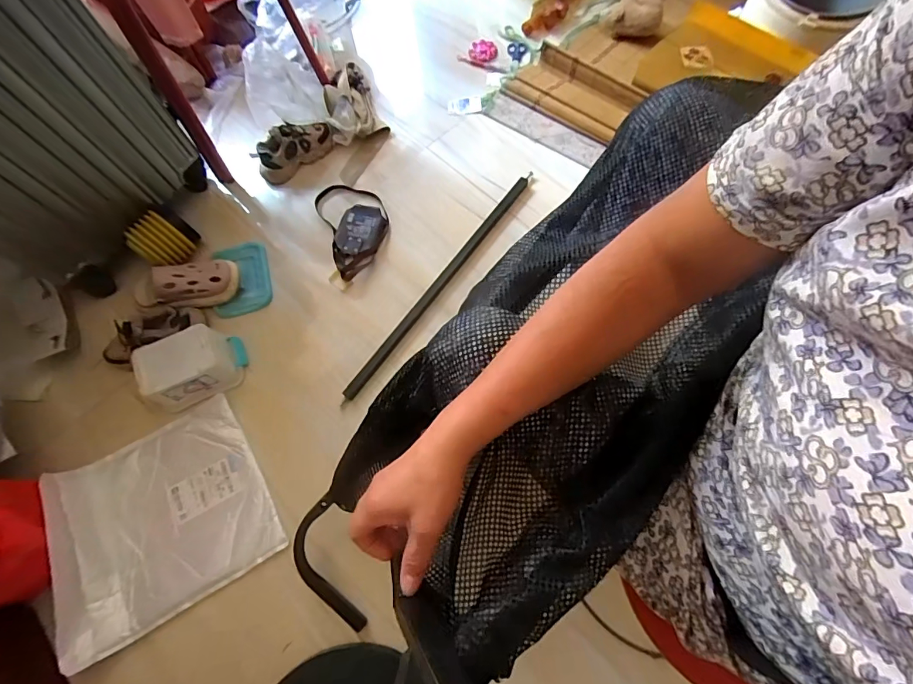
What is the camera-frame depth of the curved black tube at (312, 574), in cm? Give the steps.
Edges: (319, 499), (358, 633)
Real span across the line of sight ≈ 23.9 cm
Apparent span = √((358 - 319)² + (633 - 499)²) = 140 px
Focal length ≈ 430 px
Depth = focal length · real span / apparent span = 430 · 23.9 / 140 = 73.4 cm
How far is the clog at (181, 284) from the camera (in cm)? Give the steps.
Edges: (137, 284), (239, 283)
Real span across the line of sight ≈ 22.2 cm
Apparent span = √((239 - 137)² + (284 - 283)²) = 102 px
Depth = focal length · real span / apparent span = 430 · 22.2 / 102 = 93.6 cm
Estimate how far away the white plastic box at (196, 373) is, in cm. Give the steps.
Edges: (137, 389), (244, 345)
Real span across the line of sight ≈ 23.1 cm
Apparent span = √((244 - 137)² + (389 - 345)²) = 116 px
Depth = focal length · real span / apparent span = 430 · 23.1 / 116 = 85.6 cm
